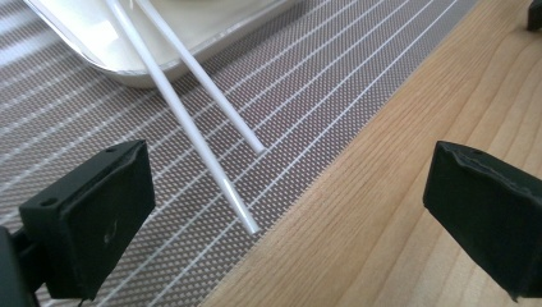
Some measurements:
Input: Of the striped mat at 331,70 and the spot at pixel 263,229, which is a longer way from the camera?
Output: The striped mat at 331,70.
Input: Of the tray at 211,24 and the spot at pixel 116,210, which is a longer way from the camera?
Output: The tray at 211,24.
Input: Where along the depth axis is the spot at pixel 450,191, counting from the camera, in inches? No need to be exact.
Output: 3 inches.
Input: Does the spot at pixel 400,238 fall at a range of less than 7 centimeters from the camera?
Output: No.
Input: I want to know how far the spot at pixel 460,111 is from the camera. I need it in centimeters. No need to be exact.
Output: 16 centimeters.
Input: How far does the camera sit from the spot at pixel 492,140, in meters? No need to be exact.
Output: 0.15 meters.
